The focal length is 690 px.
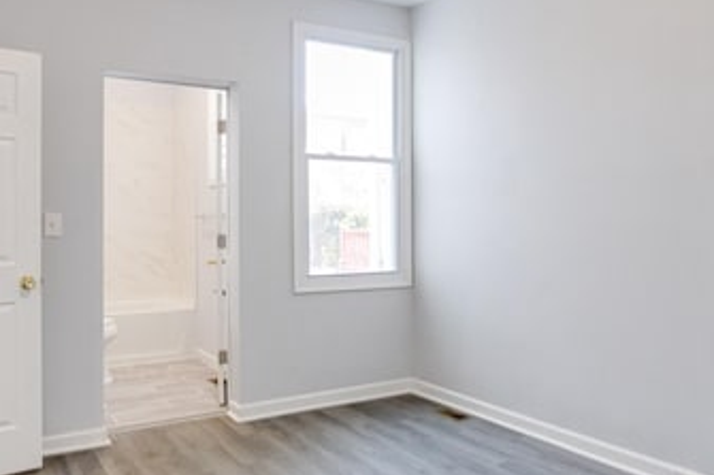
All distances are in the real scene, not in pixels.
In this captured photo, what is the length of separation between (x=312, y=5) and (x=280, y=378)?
2449 mm

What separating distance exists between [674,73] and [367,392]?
290 centimetres

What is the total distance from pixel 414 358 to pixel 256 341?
118 cm

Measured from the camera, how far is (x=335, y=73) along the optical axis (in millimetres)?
4834

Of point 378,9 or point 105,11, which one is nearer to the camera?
point 105,11

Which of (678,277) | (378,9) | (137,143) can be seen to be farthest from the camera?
(137,143)

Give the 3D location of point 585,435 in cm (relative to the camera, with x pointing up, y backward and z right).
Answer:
(-105, -357, 121)

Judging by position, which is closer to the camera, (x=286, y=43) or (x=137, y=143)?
(x=286, y=43)

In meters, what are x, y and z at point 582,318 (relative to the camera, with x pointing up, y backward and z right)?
(-0.43, -3.57, 1.20)

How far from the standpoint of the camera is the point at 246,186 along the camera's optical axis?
14.7ft

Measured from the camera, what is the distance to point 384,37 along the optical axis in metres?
4.88

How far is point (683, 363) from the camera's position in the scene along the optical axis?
304 centimetres

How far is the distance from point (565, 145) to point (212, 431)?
8.64 feet

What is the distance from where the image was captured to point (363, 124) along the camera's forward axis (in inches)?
194

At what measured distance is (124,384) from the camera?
5523 millimetres

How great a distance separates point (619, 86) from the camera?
333cm

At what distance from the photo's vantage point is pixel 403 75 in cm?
494

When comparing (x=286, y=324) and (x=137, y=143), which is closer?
(x=286, y=324)

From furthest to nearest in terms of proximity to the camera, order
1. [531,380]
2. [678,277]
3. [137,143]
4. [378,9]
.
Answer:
1. [137,143]
2. [378,9]
3. [531,380]
4. [678,277]

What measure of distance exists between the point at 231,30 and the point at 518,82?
180 cm

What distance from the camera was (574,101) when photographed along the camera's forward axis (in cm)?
360

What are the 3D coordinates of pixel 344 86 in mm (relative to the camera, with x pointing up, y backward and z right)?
(1056, -4863, -73)

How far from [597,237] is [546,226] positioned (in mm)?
383
